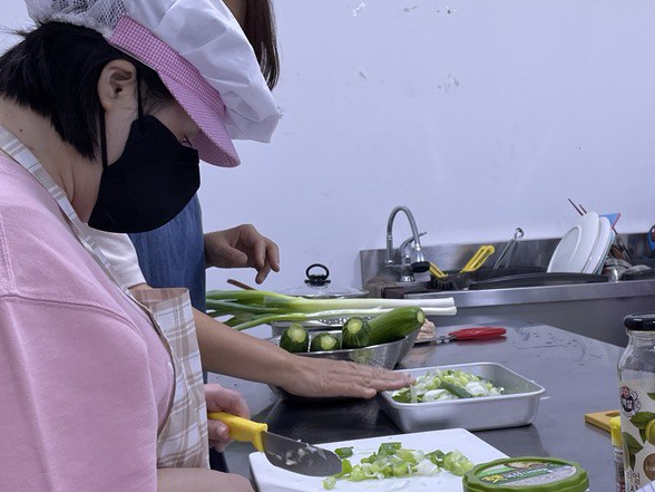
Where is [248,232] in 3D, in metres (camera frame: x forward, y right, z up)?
(2.41, -0.18, 0.03)

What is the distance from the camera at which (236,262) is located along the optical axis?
2421 millimetres

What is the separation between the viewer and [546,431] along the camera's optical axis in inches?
57.7

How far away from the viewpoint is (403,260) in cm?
367

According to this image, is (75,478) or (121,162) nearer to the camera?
(75,478)

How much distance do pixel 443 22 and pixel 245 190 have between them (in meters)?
0.99

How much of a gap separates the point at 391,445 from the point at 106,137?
1.84 ft

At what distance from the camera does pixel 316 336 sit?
192 cm

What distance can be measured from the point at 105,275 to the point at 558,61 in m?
3.12

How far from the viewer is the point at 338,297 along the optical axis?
8.14 feet

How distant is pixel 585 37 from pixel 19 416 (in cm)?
341

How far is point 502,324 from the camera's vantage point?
2590 mm

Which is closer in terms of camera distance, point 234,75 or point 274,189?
point 234,75

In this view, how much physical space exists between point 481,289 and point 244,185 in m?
0.96

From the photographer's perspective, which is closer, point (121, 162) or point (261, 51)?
point (121, 162)

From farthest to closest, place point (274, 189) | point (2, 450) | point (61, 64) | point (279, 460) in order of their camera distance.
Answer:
point (274, 189) → point (279, 460) → point (61, 64) → point (2, 450)

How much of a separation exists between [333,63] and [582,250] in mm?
1149

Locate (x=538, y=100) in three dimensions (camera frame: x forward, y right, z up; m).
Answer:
(3.87, 0.83, 0.57)

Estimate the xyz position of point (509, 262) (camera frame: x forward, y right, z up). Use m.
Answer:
(3.81, 0.70, -0.06)

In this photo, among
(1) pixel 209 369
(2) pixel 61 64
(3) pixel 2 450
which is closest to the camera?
(3) pixel 2 450

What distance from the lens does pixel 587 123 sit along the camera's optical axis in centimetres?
390

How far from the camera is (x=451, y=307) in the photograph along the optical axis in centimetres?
250

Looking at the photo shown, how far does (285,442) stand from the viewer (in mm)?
1295
